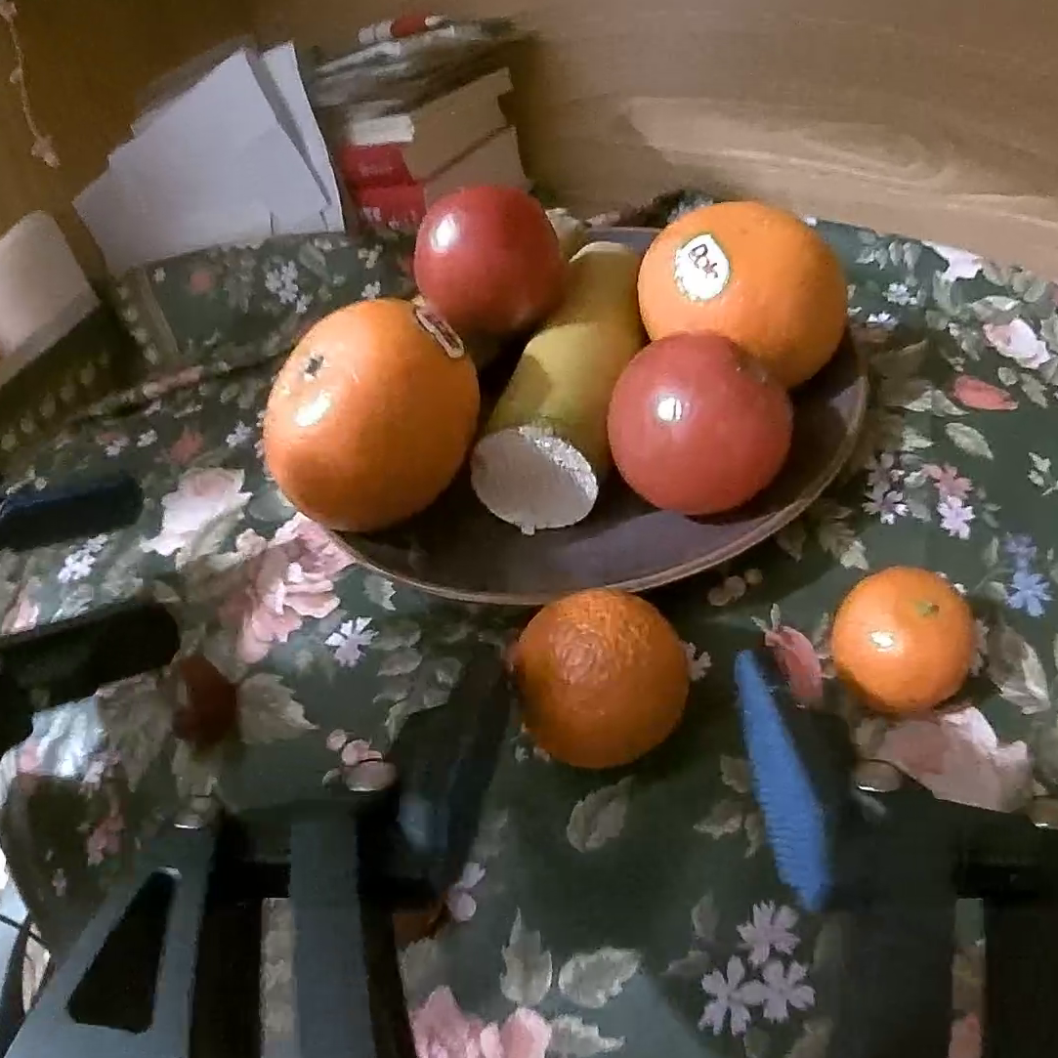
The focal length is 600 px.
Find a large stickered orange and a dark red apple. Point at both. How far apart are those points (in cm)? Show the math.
Large stickered orange: pixel (751, 275), depth ≈ 15.4 cm
Dark red apple: pixel (697, 416), depth ≈ 13.5 cm
Offset in the image plane ≈ 4.7 cm
Depth offset = 15.4 - 13.5 = 1.9 cm
Total distance = √(offset in the image plane² + depth offset²) = √(4.7² + 1.9²) = 5.1 cm
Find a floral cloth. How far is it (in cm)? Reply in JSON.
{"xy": [626, 972], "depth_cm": 9.5}
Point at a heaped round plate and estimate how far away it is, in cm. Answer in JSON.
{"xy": [452, 549], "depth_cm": 16.1}
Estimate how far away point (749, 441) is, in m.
0.136
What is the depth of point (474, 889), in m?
0.109
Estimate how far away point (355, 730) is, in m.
0.137
